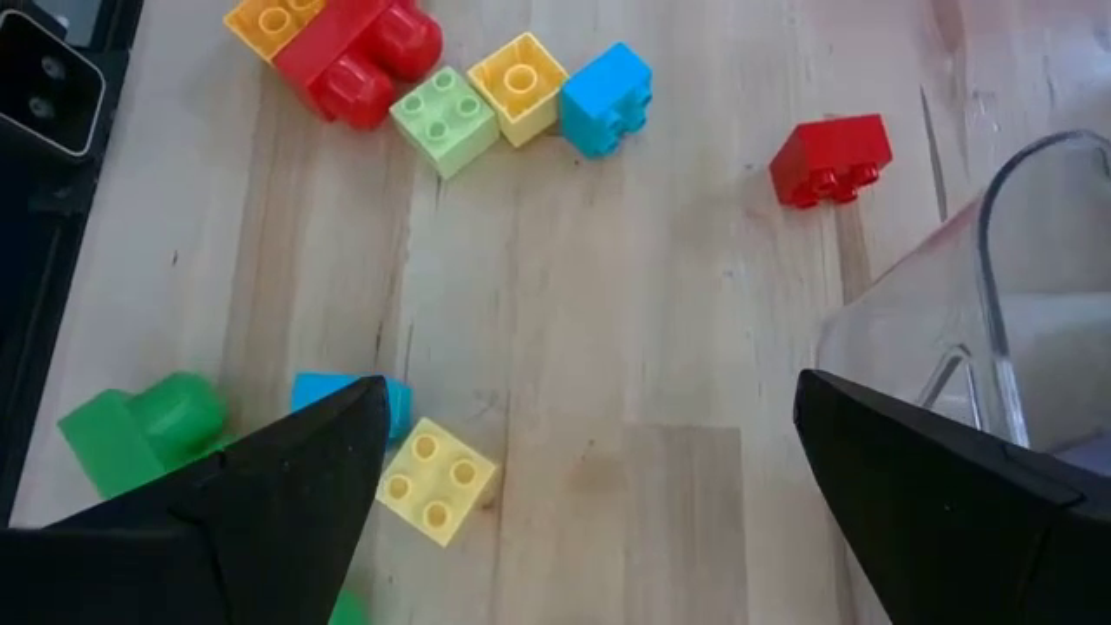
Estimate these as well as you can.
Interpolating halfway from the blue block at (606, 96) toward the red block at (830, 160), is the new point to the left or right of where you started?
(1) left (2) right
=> 2
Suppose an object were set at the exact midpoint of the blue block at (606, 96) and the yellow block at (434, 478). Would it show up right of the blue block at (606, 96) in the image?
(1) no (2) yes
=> 1
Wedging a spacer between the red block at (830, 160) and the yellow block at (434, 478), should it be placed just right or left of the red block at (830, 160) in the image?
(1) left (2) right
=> 1
